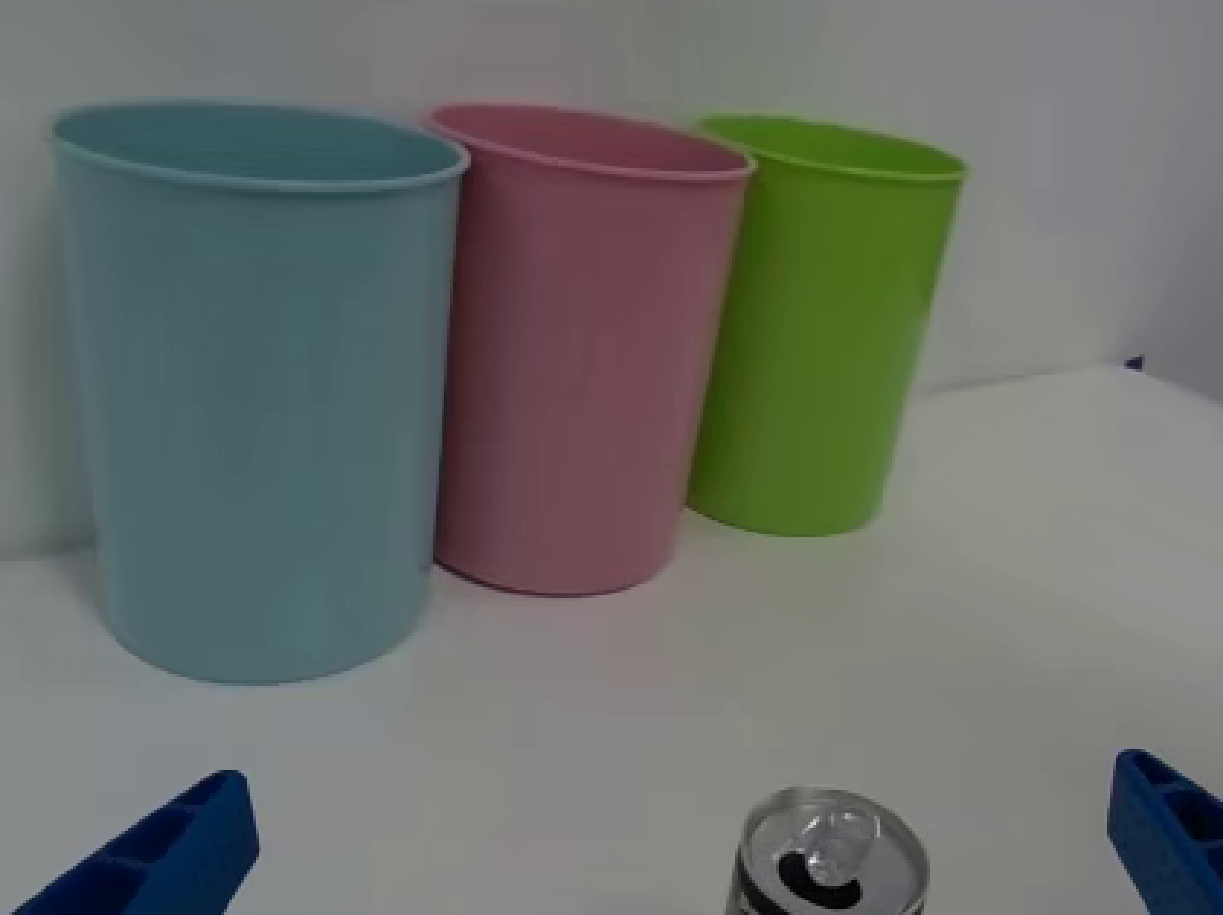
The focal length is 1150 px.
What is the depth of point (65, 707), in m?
0.470
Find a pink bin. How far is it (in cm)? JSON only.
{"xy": [588, 289], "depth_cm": 52.3}
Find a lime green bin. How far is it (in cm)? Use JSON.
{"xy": [835, 271], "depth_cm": 62.1}
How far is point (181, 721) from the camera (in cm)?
47.3
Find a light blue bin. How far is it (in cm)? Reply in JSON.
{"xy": [262, 347], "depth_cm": 43.1}
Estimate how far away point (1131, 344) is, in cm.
108.2
